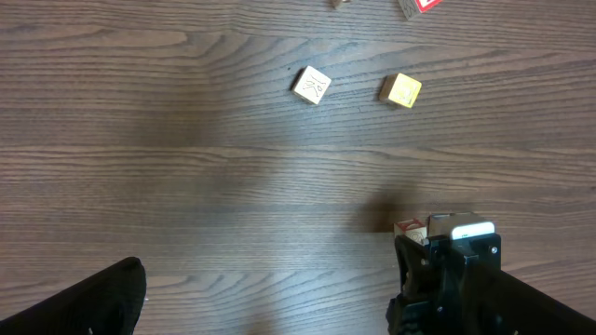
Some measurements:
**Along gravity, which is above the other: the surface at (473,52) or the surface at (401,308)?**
surface at (401,308)

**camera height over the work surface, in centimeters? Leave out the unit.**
35.2

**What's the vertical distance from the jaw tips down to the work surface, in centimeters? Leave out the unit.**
26.6

